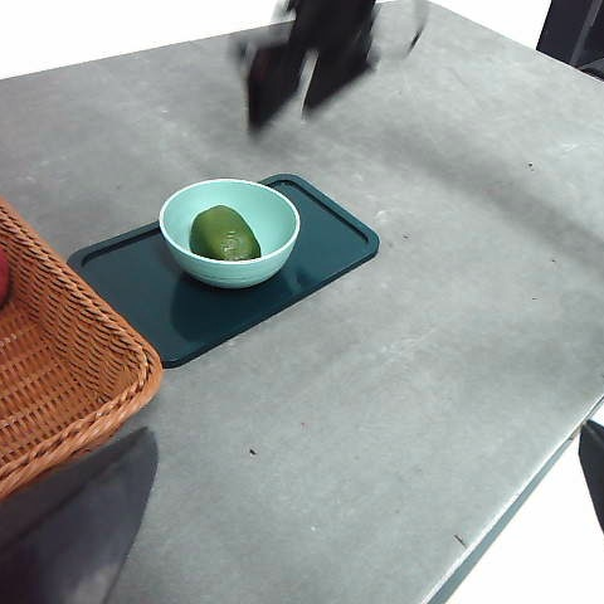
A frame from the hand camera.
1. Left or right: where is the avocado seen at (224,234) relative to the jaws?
left
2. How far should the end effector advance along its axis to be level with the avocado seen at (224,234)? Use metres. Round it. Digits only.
0.40
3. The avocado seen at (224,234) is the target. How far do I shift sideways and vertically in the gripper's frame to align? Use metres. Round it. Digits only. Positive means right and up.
[-0.13, -0.05]
